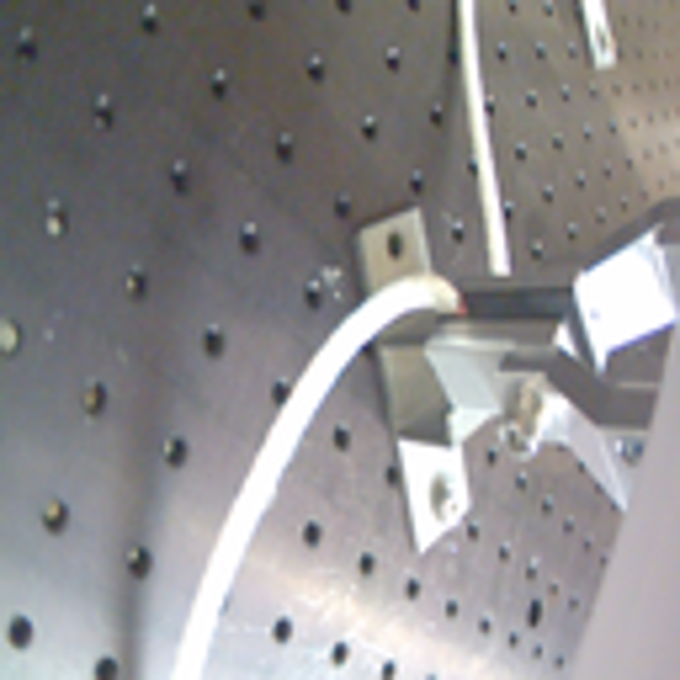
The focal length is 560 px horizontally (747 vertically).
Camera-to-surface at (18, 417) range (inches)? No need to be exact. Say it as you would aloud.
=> five inches
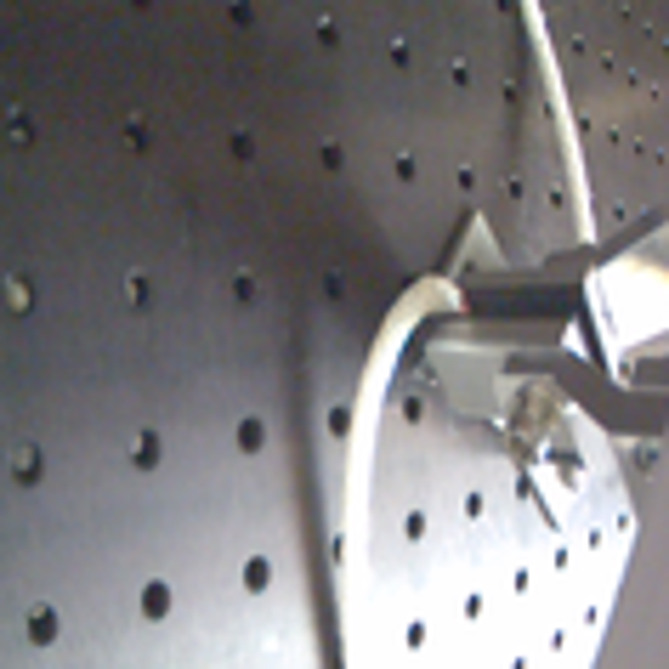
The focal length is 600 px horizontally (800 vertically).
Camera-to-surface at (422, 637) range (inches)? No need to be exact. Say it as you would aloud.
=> seven inches
